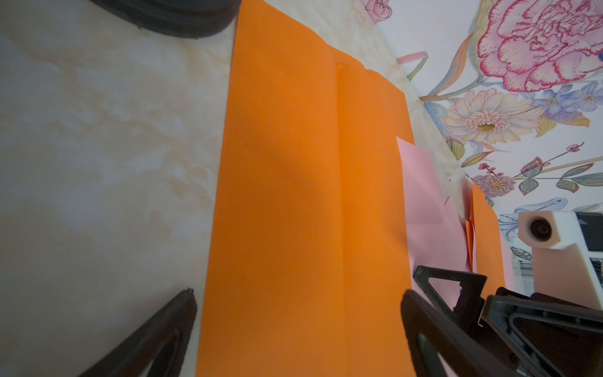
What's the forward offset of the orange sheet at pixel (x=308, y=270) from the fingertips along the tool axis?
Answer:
approximately 39 millimetres
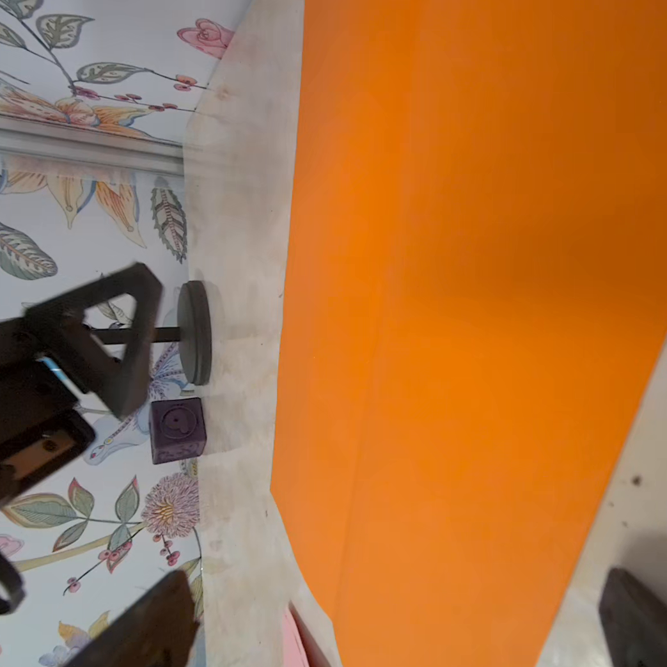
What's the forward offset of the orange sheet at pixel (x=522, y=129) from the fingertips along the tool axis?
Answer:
approximately 57 millimetres
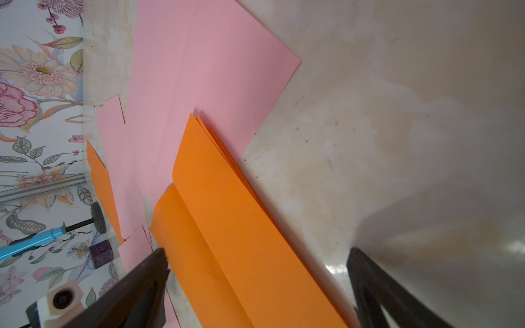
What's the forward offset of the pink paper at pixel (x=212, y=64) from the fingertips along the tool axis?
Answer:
approximately 98 millimetres
